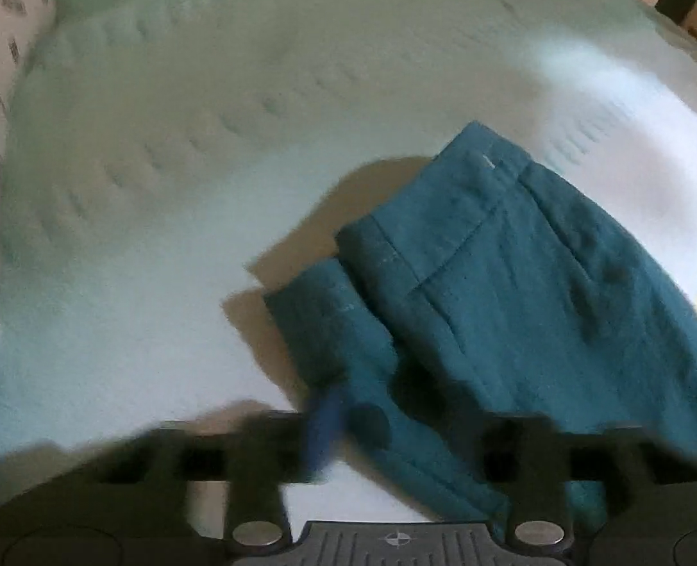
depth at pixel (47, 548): 5.2 centimetres.
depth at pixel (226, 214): 25.0 centimetres.
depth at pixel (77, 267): 20.5 centimetres.
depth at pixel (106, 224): 22.4 centimetres.
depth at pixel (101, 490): 6.7 centimetres.
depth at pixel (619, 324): 17.0 centimetres.
